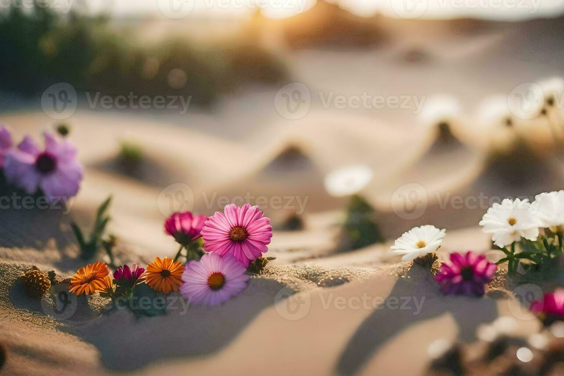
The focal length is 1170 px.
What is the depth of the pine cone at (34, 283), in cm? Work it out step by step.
Endpoints: (36, 268), (36, 298)
Physical size ≈ 2.6 cm
Size in pixels = 298 - 268 = 30 px
Depth = focal length × physical size / size in pixels = 1170 × 2.6 / 30 = 101.4 cm
